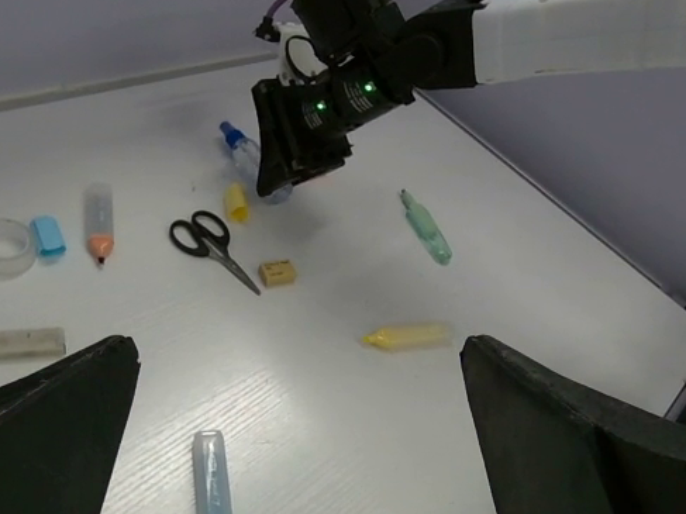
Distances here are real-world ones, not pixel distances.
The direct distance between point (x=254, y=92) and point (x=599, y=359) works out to forty-seven centimetres.
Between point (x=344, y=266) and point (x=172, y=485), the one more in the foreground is point (x=172, y=485).
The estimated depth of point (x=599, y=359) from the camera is sixty-two centimetres.
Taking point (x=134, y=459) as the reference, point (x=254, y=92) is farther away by fifteen centimetres.
